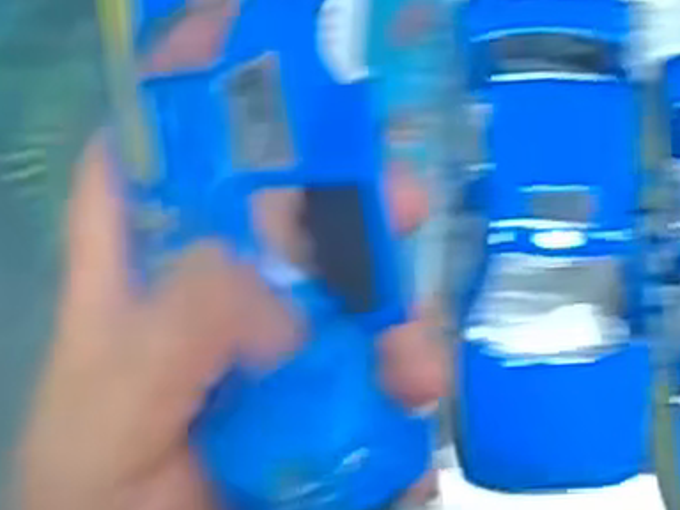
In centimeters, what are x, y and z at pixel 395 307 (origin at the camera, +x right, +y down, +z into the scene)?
(1.2, 1.1, 29.6)

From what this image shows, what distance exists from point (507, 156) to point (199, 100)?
0.076 metres

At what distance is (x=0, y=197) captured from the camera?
373 millimetres

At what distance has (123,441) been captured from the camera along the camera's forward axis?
25.1 cm

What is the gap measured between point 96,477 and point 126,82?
0.242ft

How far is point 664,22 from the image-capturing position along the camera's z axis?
1.194ft

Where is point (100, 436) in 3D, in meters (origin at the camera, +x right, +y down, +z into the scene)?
(-0.043, 0.033, 0.250)

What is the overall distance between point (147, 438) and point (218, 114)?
0.080 m

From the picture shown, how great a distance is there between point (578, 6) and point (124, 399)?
162 millimetres

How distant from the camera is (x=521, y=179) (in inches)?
12.59

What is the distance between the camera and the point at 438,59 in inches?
14.31

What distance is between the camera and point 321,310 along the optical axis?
0.978ft

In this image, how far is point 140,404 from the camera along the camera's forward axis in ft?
0.818

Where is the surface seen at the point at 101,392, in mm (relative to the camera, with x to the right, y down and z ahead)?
(-43, 25, 251)

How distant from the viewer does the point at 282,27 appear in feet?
0.956

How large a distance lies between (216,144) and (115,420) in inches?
2.94

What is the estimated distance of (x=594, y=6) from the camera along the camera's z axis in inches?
13.40

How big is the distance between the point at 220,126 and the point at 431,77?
8.4cm
